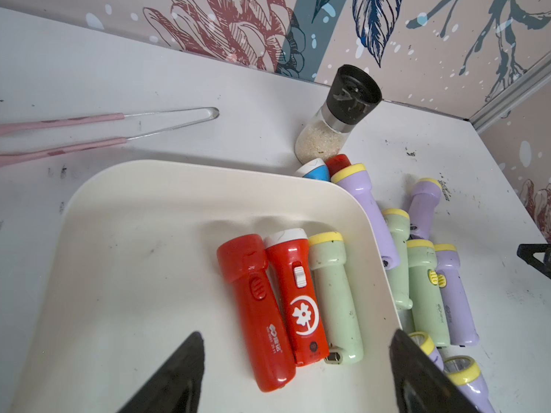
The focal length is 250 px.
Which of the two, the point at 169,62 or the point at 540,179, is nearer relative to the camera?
the point at 169,62

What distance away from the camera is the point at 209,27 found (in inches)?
15.85

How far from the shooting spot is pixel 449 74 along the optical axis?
0.564 metres

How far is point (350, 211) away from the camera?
0.885 feet

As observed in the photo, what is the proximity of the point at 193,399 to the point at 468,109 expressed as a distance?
0.896 metres

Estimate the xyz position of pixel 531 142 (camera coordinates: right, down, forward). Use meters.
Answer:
(0.678, -0.158, 0.596)

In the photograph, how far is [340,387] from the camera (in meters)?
0.244

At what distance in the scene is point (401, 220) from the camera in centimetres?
32.6

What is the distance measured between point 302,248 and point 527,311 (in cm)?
45.2

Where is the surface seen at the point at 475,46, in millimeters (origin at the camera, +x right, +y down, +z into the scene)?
(447, -335, 510)

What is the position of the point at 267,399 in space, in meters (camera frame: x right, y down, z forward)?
(-0.006, 0.157, 0.222)

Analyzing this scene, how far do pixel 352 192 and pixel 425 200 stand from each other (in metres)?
0.181

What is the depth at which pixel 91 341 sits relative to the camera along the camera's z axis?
204 millimetres

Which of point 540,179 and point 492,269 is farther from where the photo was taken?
point 540,179

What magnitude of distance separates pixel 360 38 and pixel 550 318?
595mm

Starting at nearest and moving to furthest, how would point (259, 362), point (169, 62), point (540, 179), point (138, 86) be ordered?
point (259, 362)
point (138, 86)
point (169, 62)
point (540, 179)

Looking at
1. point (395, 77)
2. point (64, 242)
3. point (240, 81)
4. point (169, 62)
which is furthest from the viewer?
point (395, 77)

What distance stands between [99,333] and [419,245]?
350 mm

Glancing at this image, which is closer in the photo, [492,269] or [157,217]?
[157,217]

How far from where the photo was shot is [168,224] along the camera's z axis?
25.9cm

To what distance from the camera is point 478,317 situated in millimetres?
354

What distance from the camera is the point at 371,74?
1.738 ft

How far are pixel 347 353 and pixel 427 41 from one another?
0.576 metres
